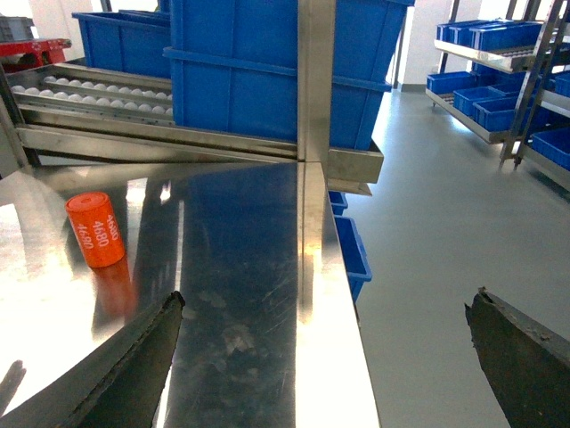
how much further back is the capacitor at (96, 231) compared to the point at (41, 349)
Tell me briefly. Just about 81 mm.
Tell me how far into the scene the point at (364, 164) sits, measured from the camera. Tell me briefly. I'd estimate 808 mm.
Let me know whether the point at (202, 86) is farther from the camera than 500 mm. Yes
From where the camera stands, is the point at (73, 93) or the point at (500, 308) closer? Tell me briefly. The point at (500, 308), it seems.
Of the point at (128, 345) and the point at (130, 149), is the latter farther from the camera? Yes
